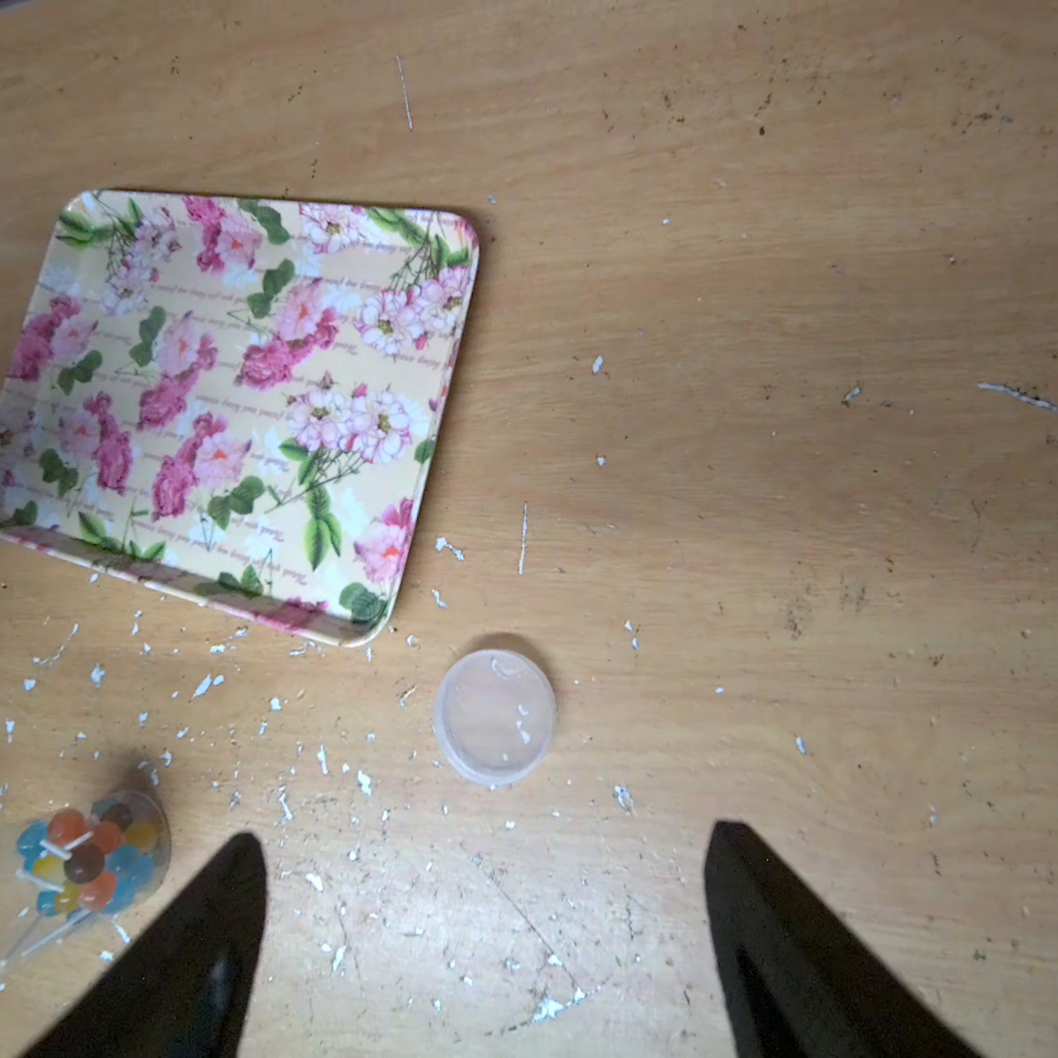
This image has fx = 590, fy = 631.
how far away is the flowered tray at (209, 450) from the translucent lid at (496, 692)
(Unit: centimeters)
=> Approximately 20.6 cm
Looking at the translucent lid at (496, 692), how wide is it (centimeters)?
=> Approximately 5.6 cm
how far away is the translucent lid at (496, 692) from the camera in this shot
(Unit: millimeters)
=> Approximately 273 mm
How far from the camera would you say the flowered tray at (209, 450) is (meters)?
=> Approximately 0.337 m
